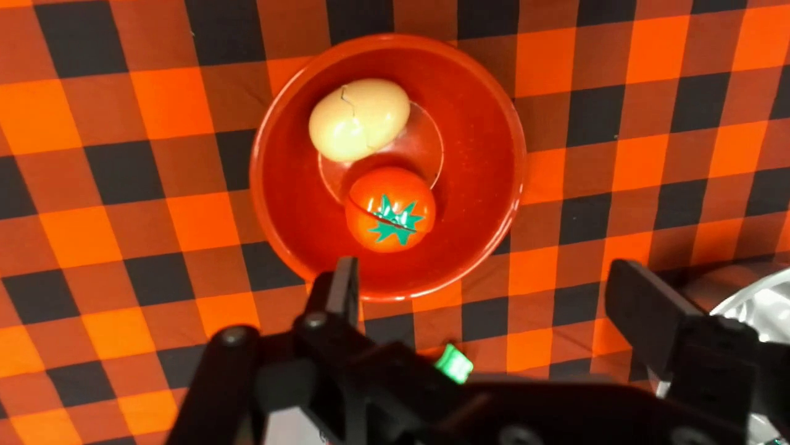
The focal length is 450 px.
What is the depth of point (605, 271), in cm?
38.7
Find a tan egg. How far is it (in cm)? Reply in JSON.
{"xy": [360, 119], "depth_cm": 26.6}
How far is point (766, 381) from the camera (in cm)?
11.3
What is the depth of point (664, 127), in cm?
34.2
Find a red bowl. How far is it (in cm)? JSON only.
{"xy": [475, 143], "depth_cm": 29.5}
